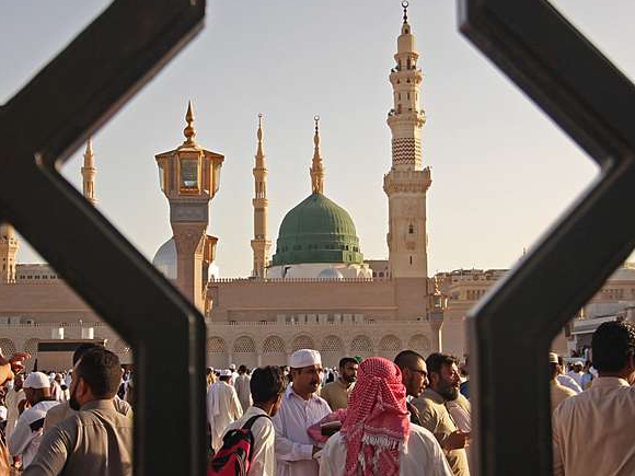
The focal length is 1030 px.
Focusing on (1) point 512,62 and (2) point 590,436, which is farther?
(2) point 590,436

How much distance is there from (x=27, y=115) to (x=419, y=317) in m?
41.5

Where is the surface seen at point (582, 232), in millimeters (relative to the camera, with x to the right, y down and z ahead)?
(151, -3, 590)

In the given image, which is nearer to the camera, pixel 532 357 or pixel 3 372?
pixel 532 357

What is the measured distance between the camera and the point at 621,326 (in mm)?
2966

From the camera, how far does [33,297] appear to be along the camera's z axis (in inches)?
1680

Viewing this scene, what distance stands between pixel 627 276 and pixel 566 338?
37.4 ft

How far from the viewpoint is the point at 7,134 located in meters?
0.57

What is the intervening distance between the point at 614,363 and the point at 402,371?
2.03 meters

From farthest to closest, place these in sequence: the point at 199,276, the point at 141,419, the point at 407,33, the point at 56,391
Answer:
1. the point at 407,33
2. the point at 199,276
3. the point at 56,391
4. the point at 141,419

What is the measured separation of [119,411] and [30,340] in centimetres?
3833

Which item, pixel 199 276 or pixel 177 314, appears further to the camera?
pixel 199 276

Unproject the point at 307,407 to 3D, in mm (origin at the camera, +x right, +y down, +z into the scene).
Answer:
(-50, 819, 4972)

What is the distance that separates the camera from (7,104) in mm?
566

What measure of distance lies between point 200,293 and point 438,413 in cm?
2487

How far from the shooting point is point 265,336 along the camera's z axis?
133 ft

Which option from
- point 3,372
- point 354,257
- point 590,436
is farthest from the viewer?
point 354,257

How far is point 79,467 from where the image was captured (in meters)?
2.65

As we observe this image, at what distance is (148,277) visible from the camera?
0.57 meters

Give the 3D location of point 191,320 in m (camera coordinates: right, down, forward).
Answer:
(-0.07, 0.05, 0.57)

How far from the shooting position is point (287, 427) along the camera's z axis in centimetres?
493

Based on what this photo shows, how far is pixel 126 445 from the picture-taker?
9.11ft

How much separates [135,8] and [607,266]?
0.31 m
